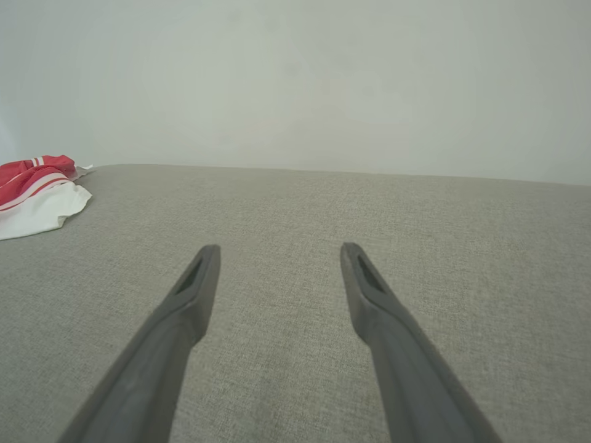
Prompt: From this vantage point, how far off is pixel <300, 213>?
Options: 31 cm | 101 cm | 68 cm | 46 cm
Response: 31 cm

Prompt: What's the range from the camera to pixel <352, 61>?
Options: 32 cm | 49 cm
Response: 49 cm

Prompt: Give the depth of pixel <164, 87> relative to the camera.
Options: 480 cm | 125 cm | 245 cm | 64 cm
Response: 64 cm

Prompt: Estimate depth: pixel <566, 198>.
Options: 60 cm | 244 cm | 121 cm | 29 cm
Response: 29 cm

